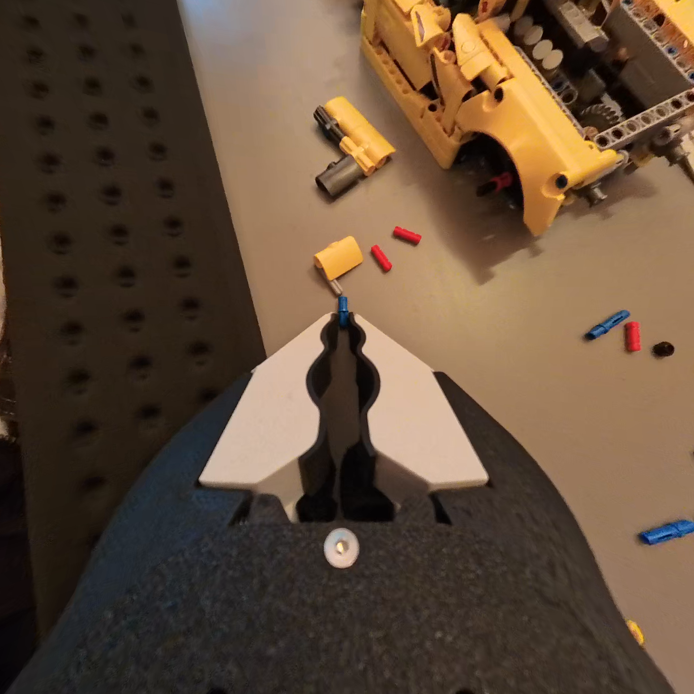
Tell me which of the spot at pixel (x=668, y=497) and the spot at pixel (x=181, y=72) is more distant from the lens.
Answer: the spot at pixel (x=181, y=72)
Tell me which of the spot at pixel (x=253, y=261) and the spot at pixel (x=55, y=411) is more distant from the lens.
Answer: the spot at pixel (x=253, y=261)
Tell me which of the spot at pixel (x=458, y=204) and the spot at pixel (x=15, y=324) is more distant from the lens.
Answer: the spot at pixel (x=458, y=204)
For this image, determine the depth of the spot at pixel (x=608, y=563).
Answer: 13.5 centimetres
